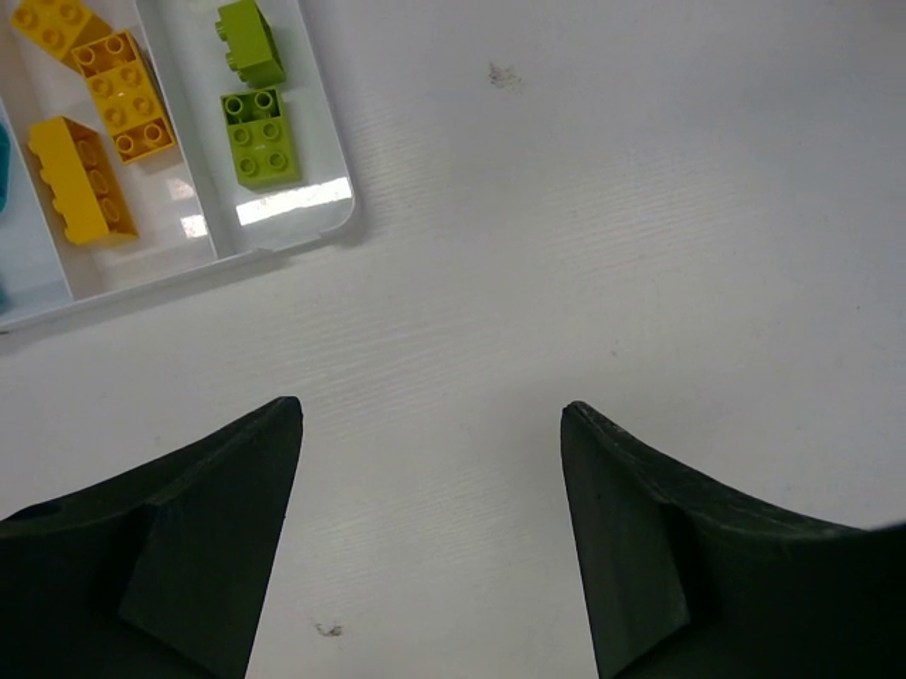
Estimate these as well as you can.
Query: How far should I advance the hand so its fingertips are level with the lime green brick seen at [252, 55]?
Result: Along the gripper's pointing direction, the lime green brick seen at [252, 55] lies ahead of the fingertips by 0.210 m.
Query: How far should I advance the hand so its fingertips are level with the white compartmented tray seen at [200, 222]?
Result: Along the gripper's pointing direction, the white compartmented tray seen at [200, 222] lies ahead of the fingertips by 0.175 m.
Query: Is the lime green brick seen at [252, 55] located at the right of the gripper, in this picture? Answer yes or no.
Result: No
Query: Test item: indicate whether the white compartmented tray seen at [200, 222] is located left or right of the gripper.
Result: Measured against the claw, the white compartmented tray seen at [200, 222] lies left.
